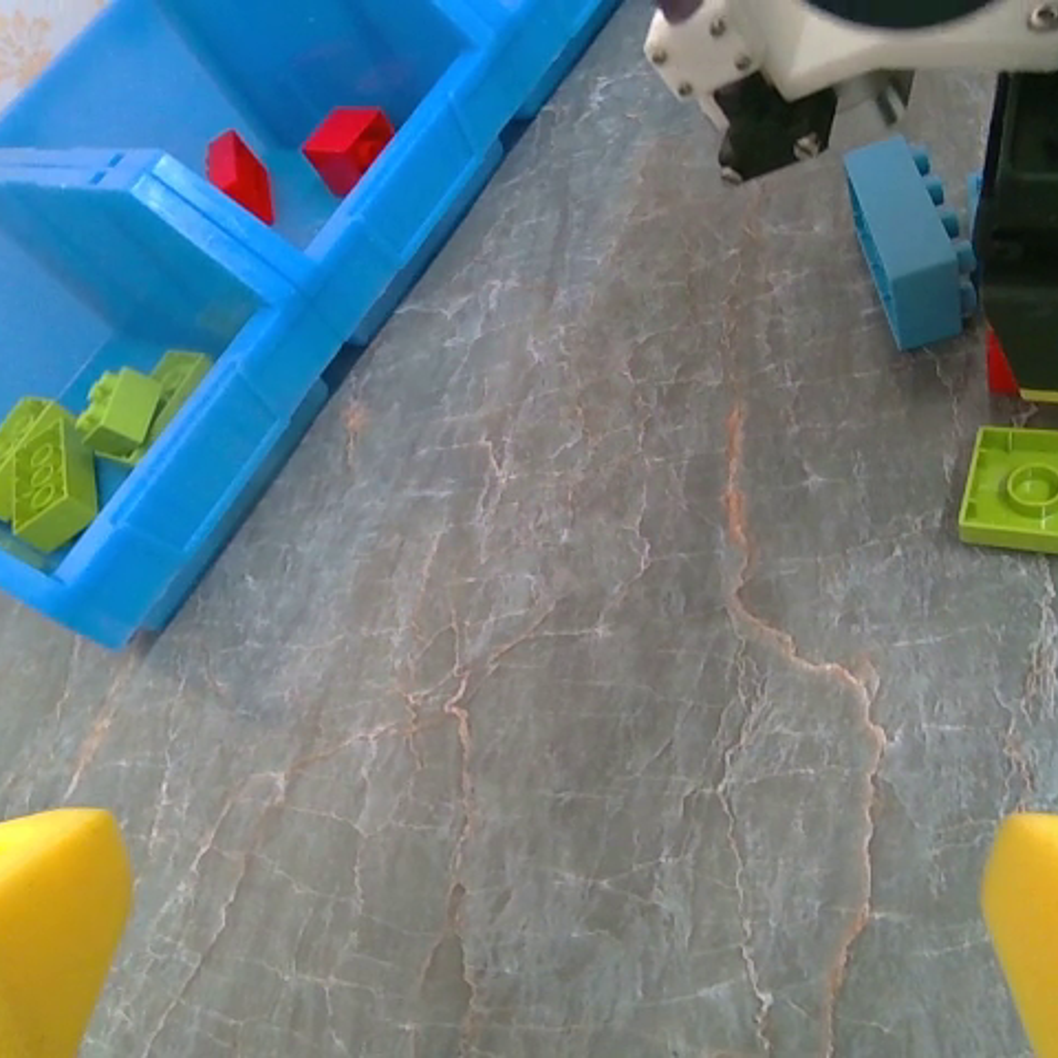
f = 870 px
Measured from the camera, the farther of the green brick at pixel (124, 397) and the blue brick at pixel (918, 254) is the green brick.
Width-wise, the green brick at pixel (124, 397) comes in at 0.027 m.
Measured end to end, the green brick at pixel (124, 397) is approximately 0.040 m.
